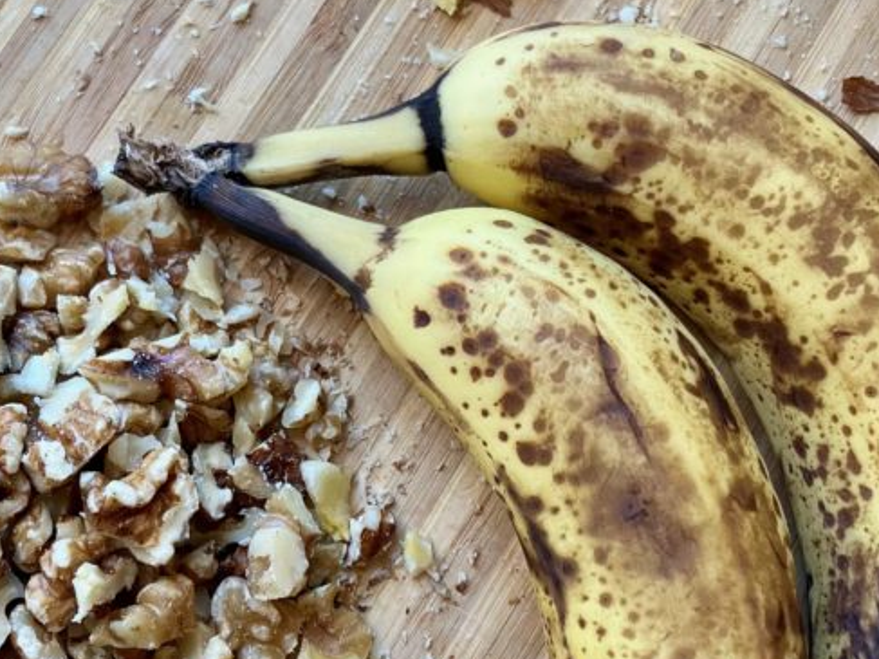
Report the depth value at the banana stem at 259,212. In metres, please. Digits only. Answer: 0.366
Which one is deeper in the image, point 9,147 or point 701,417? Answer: point 9,147
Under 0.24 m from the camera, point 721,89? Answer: No.
